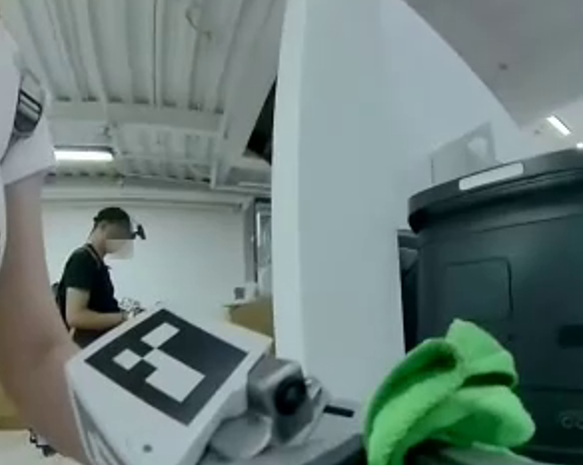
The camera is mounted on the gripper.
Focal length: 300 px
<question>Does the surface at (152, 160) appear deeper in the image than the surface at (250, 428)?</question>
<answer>Yes</answer>
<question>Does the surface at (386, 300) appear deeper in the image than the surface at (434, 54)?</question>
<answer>No</answer>
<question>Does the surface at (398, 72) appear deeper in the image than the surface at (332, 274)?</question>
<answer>Yes</answer>
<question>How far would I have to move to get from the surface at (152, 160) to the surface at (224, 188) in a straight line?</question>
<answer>About 0.86 meters</answer>
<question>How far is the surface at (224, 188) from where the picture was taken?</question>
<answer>About 3.76 meters</answer>
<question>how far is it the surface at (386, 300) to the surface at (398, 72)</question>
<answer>About 2.19 meters</answer>
